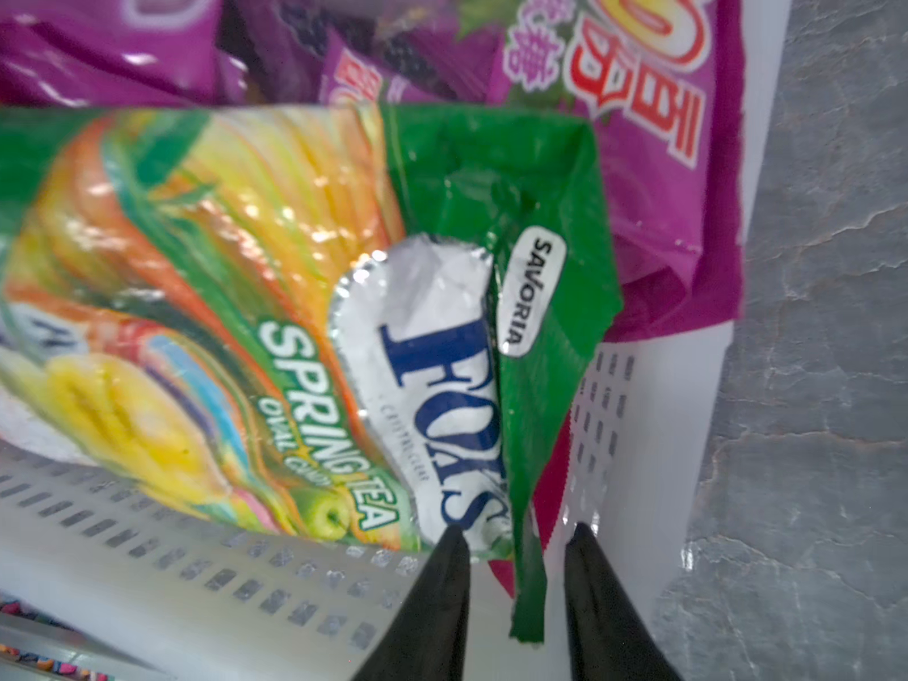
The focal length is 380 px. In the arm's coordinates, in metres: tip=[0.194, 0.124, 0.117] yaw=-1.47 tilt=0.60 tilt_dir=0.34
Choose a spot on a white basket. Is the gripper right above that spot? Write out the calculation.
White basket: pixel (107, 583)
Spot straight below the gripper: (517, 541)
Offset right in the image ≈ -0.134 m
Offset up in the image ≈ -0.022 m
Image right, in the arm's axes = (cos(yaw), sin(yaw)) = (cos(-1.47), sin(-1.47)) = (0.101, -0.995)
Image up, in the arm's axes = (-sin(yaw), cos(yaw)) = (0.995, 0.101)
Move = offset right * image right + offset up * image up = -0.134 * (0.101, -0.995) + (-0.022) * (0.995, 0.101) = (-0.035, 0.131) m
Target = tip + move = (0.194, 0.124) + (-0.035, 0.131) = (0.159, 0.255) m
Length of the move = sqrt((-0.035)^2 + 0.131^2) = 0.136 m
Lined up (within 0.02 m)? 0.136 >= 0.02, so no
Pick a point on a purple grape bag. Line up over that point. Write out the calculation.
Purple grape bag: pixel (73, 53)
Spot straight below the gripper: (517, 541)
Offset right in the image ≈ -0.076 m
Offset up in the image ≈ 0.095 m
Image right, in the arm's axes = (cos(yaw), sin(yaw)) = (cos(-1.47), sin(-1.47)) = (0.101, -0.995)
Image up, in the arm's axes = (-sin(yaw), cos(yaw)) = (0.995, 0.101)
Move = offset right * image right + offset up * image up = -0.076 * (0.101, -0.995) + 0.095 * (0.995, 0.101) = (0.087, 0.085) m
Target = tip + move = (0.194, 0.124) + (0.087, 0.085) = (0.281, 0.209) m
Length of the move = sqrt(0.087^2 + 0.085^2) = 0.122 m
Lined up to begin with (within 0.02 m)? 0.122 >= 0.02, so no
